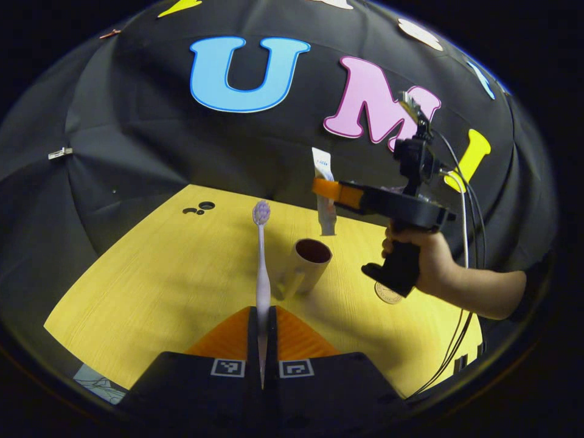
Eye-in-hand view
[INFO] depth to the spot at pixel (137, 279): 273 mm
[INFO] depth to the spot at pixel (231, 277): 364 mm
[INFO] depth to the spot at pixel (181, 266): 347 mm
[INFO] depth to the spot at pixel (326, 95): 417 mm
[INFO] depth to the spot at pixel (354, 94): 407 mm
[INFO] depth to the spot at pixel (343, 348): 269 mm
